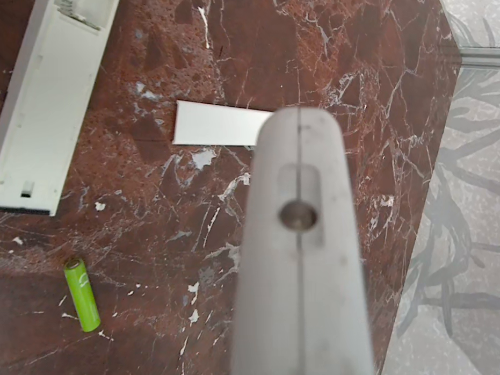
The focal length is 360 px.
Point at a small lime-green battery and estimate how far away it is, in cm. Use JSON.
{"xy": [81, 294], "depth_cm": 21.3}
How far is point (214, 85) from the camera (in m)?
0.277
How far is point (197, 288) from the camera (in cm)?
29.4
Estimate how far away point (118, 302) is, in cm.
24.2
